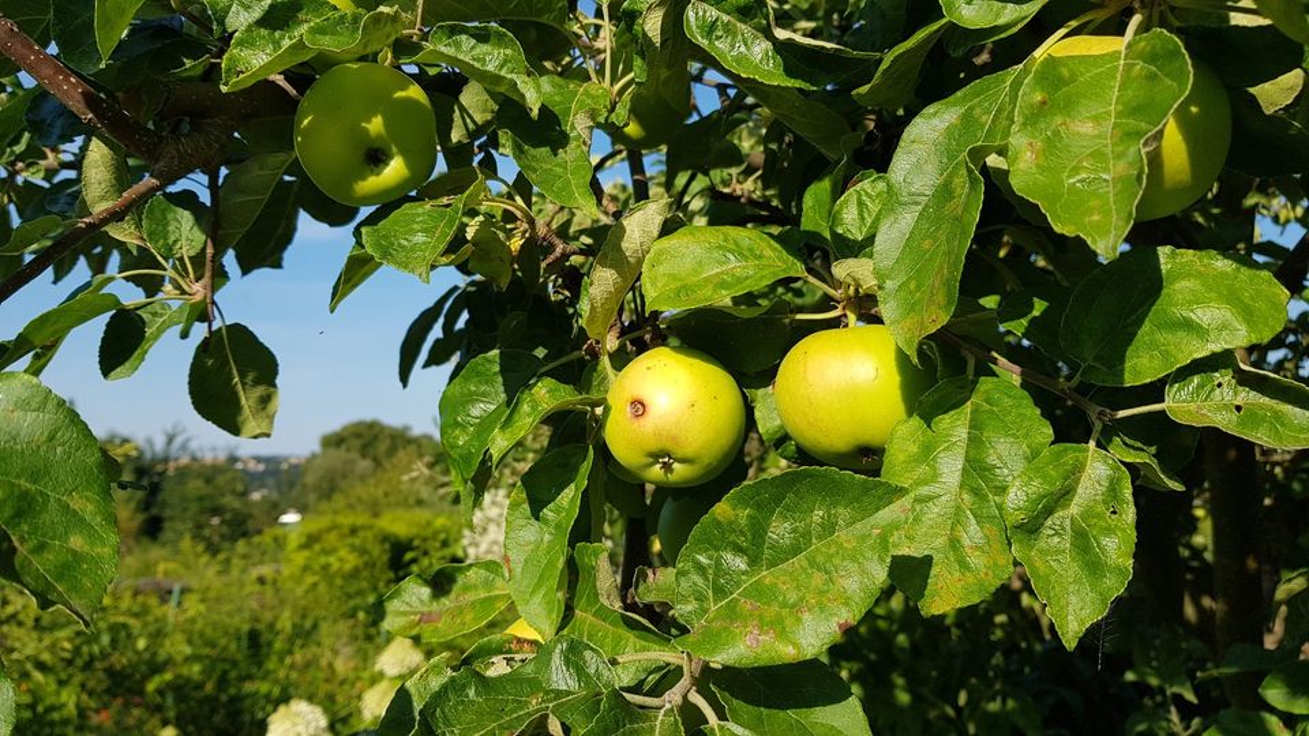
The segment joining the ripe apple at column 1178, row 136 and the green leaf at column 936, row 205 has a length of 9.9 cm.
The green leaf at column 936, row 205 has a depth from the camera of 52.1 cm.
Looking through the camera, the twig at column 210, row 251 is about 74.4 cm away.
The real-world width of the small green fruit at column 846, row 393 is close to 6.2 cm.
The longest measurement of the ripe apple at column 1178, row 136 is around 7.0 cm.
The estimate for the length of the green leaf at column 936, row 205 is 10.9 cm.
